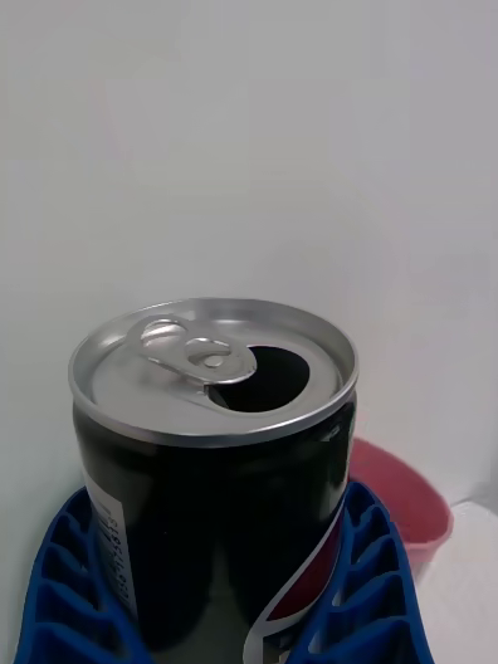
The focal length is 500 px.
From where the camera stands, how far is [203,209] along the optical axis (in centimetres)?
32.9

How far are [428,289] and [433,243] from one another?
5.5cm

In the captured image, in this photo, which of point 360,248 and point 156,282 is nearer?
point 156,282

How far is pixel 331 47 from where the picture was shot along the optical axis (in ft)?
1.113

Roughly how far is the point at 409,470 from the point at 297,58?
14.82 inches

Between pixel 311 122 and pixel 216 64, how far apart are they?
0.292 ft

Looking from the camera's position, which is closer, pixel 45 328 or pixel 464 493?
pixel 45 328

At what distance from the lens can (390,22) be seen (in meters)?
0.360

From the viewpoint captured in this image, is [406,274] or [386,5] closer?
[386,5]

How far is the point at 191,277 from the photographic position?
345 mm

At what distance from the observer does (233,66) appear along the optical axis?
0.302 metres

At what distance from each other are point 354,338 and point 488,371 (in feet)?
1.079

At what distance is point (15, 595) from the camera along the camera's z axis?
36.1 cm

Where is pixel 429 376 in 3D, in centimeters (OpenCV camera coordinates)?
(22.2, 5.5, 61.9)

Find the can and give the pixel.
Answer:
(211, 483)

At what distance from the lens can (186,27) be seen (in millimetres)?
276

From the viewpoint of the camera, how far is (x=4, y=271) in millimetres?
268

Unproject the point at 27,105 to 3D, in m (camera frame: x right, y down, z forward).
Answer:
(-0.113, -0.115, 0.242)
